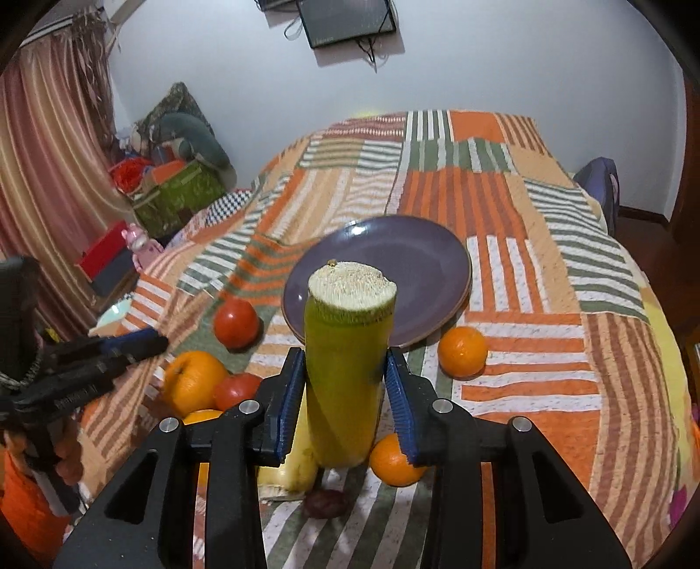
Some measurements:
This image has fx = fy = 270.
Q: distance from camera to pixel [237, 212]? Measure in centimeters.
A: 59.0 centimeters
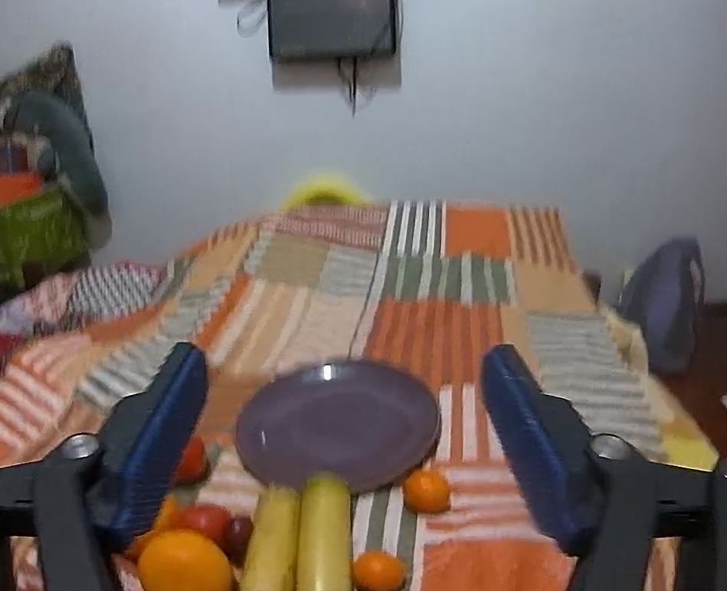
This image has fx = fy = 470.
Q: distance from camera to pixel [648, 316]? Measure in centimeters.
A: 132.4 centimeters
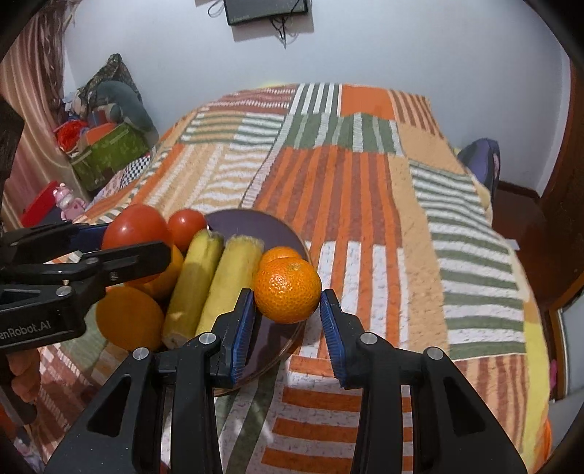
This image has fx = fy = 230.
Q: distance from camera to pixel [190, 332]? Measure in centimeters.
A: 14.1 centimeters
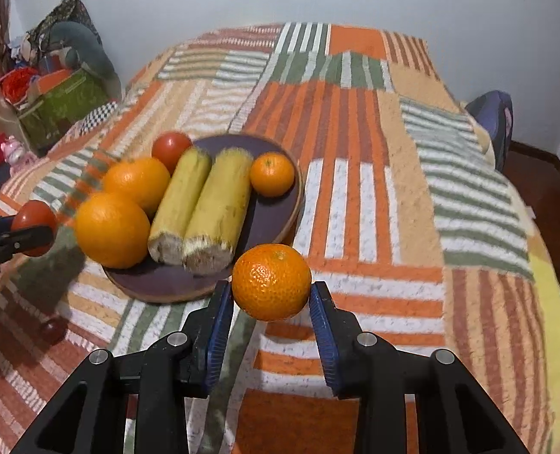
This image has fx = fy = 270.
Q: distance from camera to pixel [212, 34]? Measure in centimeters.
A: 45.9 centimeters
